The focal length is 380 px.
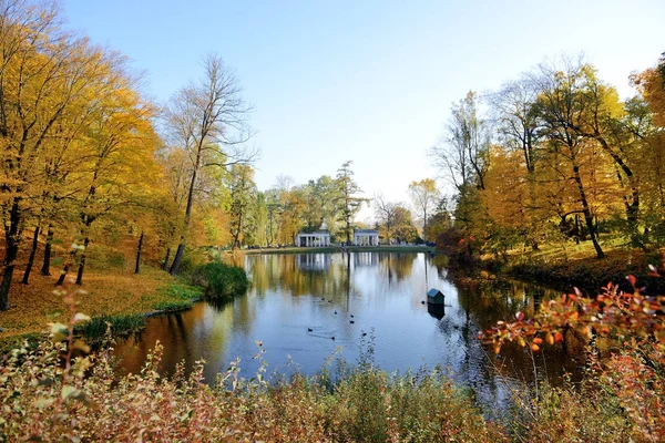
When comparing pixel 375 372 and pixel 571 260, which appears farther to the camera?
pixel 571 260

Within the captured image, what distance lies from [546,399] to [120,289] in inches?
619

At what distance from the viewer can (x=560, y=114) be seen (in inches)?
776

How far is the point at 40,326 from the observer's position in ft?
34.3

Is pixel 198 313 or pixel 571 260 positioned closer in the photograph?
pixel 198 313

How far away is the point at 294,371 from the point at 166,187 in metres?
17.4

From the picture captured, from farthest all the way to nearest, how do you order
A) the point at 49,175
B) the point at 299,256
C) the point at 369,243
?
1. the point at 369,243
2. the point at 299,256
3. the point at 49,175

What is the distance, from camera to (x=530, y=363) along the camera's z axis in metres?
8.87

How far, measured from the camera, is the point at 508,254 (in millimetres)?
27672

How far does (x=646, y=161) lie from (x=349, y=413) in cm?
1574

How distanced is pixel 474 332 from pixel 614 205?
1186 cm

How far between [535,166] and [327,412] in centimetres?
1997

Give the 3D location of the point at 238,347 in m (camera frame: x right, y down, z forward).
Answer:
(-2.60, 3.50, 10.60)

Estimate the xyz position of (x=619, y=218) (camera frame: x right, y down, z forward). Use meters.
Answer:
(11.56, -0.11, 15.38)

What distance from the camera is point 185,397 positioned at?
13.9 feet

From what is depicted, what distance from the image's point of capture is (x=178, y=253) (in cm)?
2109

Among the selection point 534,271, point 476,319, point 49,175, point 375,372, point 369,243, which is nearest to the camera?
point 375,372

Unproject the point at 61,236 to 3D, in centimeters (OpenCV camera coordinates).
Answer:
(-870, 48, 1223)

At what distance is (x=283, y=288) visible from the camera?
21.7 meters

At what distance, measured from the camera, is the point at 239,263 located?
128 ft

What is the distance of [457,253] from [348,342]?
27.9 meters

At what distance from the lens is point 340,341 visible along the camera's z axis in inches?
451
